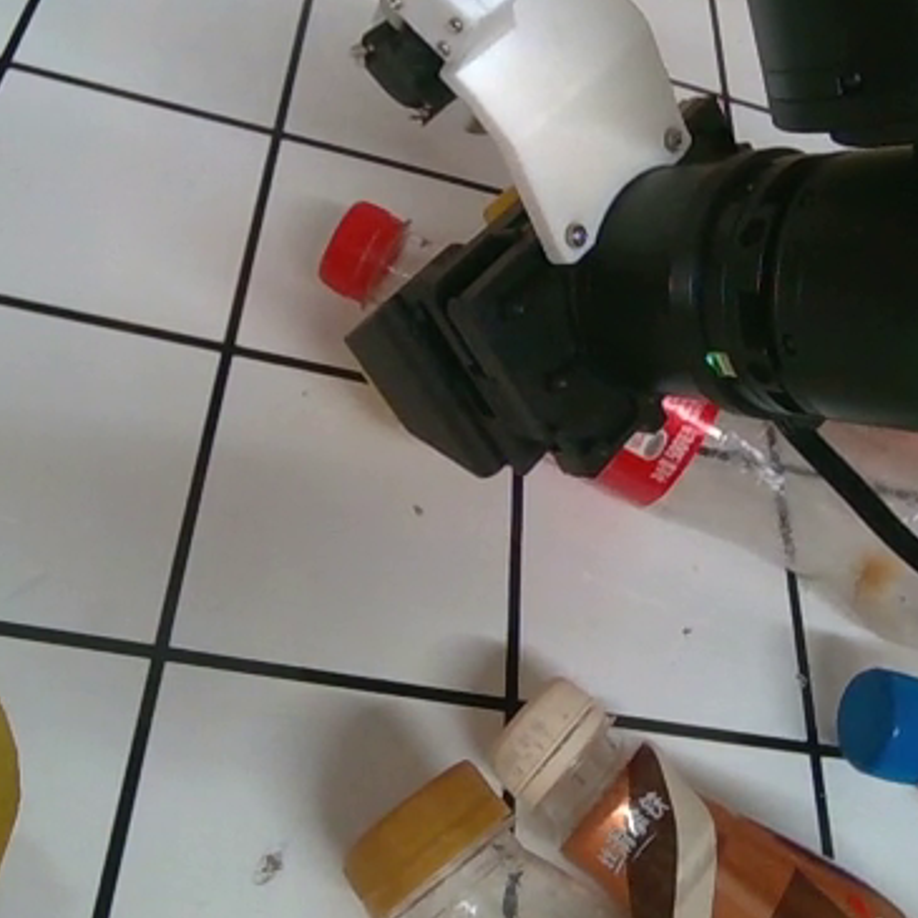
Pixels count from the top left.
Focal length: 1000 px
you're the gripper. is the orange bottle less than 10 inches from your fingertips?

Yes

